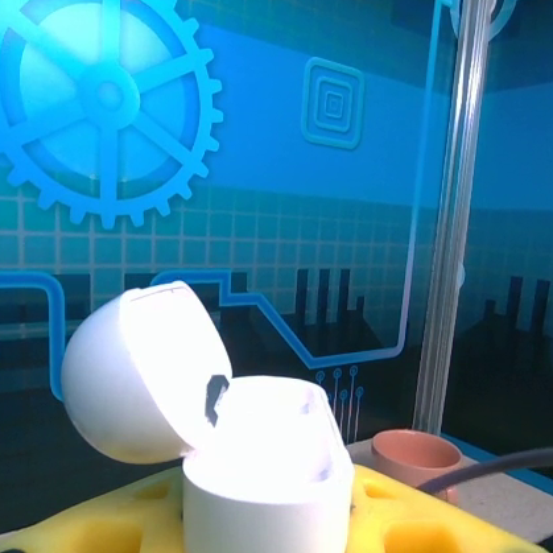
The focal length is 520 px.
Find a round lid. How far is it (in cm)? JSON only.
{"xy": [141, 403], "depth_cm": 6.2}
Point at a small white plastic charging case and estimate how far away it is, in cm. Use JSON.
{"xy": [267, 471], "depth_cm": 6.3}
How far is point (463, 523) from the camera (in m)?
0.068
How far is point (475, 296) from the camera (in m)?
0.892
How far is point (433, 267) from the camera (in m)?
0.923
